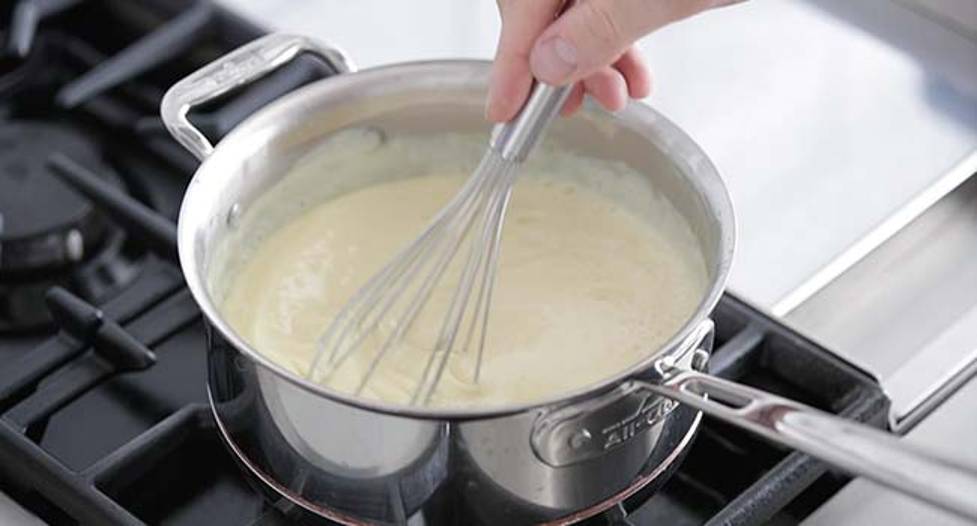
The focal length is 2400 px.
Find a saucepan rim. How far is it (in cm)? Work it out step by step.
Pixel: (399, 69)
Edges: (178, 232), (732, 241)
Apparent size = √((732 − 178)² + (241 − 232)²) = 554 px
Actual size ≈ 21.3 cm
Depth = focal length × actual size / apparent size = 2400 × 21.3 / 554 = 92.3 cm
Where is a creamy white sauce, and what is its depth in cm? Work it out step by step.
Pixel: (544, 286)
Edges: (224, 259), (702, 281)
Apparent size = √((702 − 224)² + (281 − 259)²) = 479 px
Actual size ≈ 19.6 cm
Depth = focal length × actual size / apparent size = 2400 × 19.6 / 479 = 98.2 cm
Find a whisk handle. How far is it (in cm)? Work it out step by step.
Pixel: (529, 122)
Edges: (499, 154), (570, 84)
Apparent size = √((570 − 499)² + (154 − 84)²) = 100 px
Actual size ≈ 3.7 cm
Depth = focal length × actual size / apparent size = 2400 × 3.7 / 100 = 88.8 cm
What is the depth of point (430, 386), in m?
0.909
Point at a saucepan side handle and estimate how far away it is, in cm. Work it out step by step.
Pixel: (236, 77)
Edges: (163, 119), (331, 45)
Apparent size = √((331 − 163)² + (119 − 45)²) = 184 px
Actual size ≈ 7.4 cm
Depth = focal length × actual size / apparent size = 2400 × 7.4 / 184 = 96.5 cm
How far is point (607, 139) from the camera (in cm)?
99.0
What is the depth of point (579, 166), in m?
1.015
